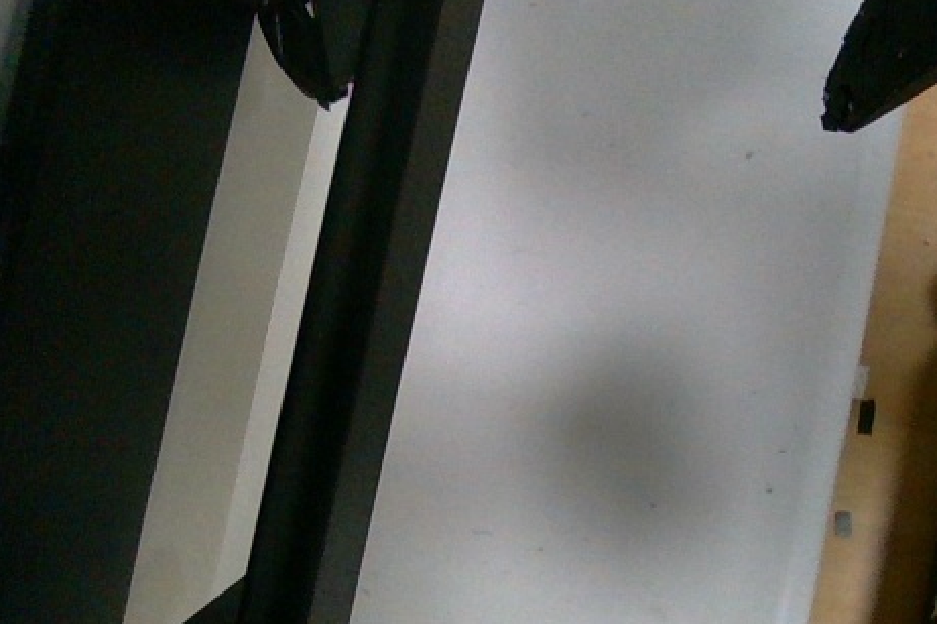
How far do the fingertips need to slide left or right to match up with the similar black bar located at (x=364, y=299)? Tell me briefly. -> Just about 1.0 inches left.
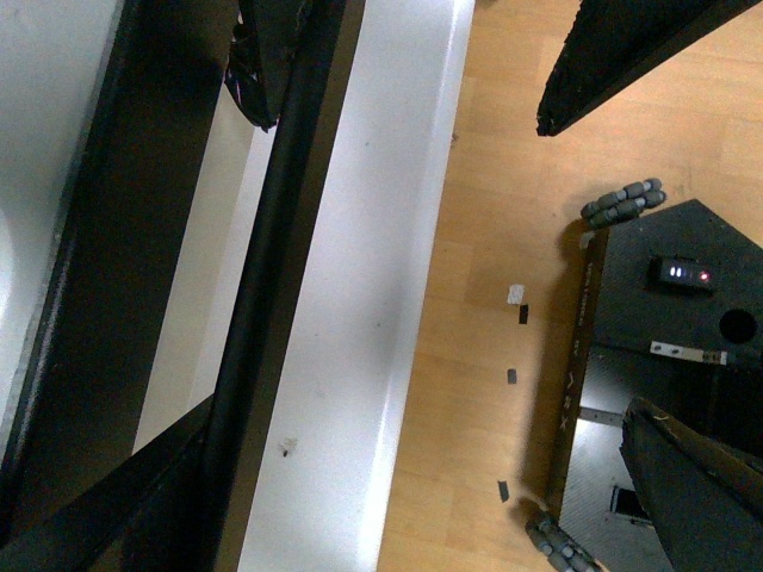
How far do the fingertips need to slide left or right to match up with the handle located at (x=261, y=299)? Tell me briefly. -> Just about 1.1 inches left.
